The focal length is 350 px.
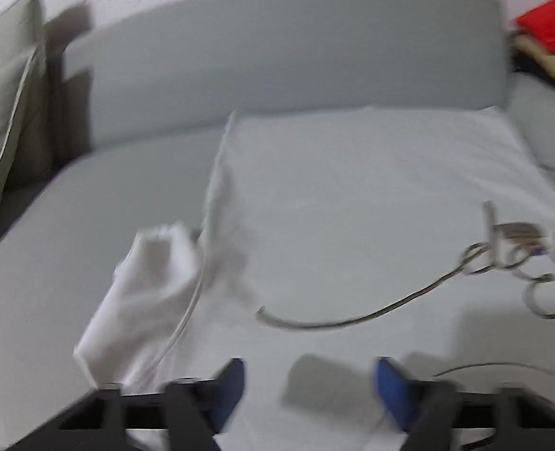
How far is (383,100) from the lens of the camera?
0.526 metres

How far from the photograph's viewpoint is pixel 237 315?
0.246 meters

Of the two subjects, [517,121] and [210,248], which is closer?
[210,248]

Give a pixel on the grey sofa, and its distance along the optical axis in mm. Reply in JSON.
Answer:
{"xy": [291, 56], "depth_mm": 530}

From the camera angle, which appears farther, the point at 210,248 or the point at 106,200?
the point at 106,200

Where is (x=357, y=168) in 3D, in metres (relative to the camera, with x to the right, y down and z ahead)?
(0.088, -0.065, 0.388)

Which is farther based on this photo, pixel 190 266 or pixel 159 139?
pixel 159 139

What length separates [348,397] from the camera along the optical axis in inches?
6.98

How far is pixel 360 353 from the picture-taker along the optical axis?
0.662ft

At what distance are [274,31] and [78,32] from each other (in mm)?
501

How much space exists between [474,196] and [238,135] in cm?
32.9

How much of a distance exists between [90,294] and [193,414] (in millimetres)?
271

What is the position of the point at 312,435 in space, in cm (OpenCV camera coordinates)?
(1.7, 10.9, 16.2)

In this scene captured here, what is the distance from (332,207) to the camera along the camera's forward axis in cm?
33.8

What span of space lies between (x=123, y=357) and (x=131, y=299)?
0.042 meters

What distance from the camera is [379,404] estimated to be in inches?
6.67

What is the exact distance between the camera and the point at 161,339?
0.230 meters

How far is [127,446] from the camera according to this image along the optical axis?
2.33 inches

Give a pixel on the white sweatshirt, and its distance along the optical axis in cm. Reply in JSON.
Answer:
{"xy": [358, 211], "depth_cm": 32.6}
